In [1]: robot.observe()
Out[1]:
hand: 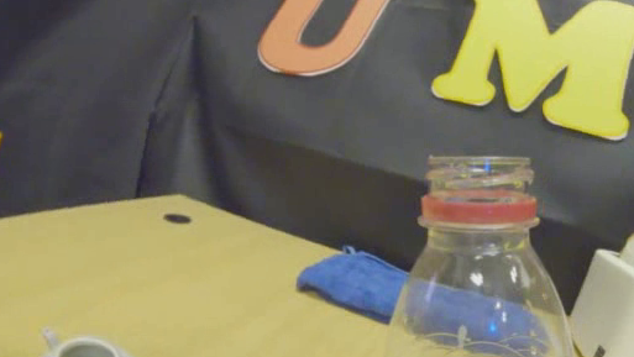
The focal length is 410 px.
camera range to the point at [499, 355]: 77mm
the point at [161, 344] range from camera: 358mm
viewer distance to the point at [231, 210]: 924mm
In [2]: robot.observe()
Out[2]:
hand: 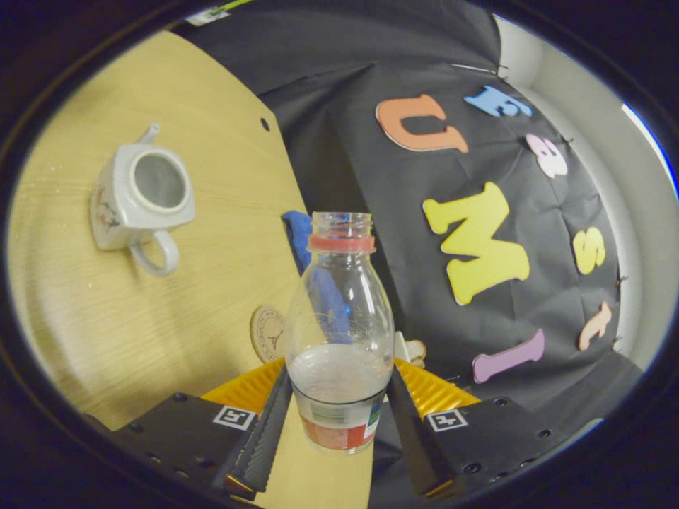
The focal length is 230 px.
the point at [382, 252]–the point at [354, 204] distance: 178mm
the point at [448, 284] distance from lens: 582mm
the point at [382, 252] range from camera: 627mm
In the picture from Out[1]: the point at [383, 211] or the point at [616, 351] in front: the point at [616, 351]
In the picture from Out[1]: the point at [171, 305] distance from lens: 443mm
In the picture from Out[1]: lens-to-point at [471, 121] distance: 634mm
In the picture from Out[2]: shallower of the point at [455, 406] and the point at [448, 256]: the point at [455, 406]
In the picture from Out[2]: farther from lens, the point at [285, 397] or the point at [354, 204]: the point at [354, 204]
